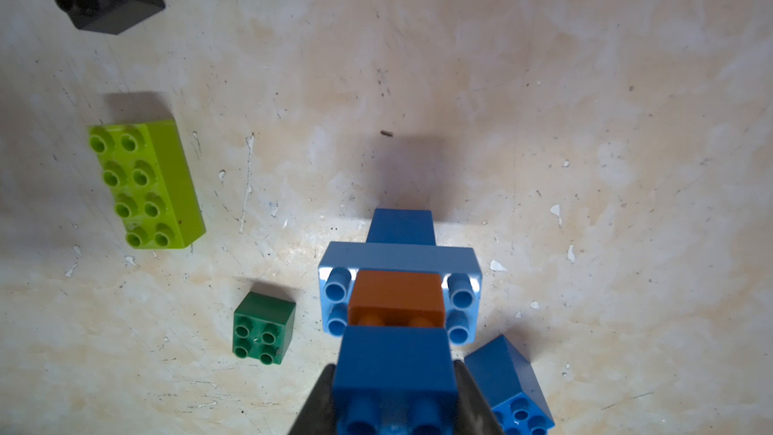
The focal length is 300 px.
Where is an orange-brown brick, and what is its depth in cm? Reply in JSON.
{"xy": [393, 299], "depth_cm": 10.0}
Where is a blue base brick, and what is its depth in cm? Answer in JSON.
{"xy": [500, 369], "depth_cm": 17.7}
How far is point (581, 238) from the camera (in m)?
0.167
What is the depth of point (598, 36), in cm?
13.3
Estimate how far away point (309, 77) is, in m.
0.149
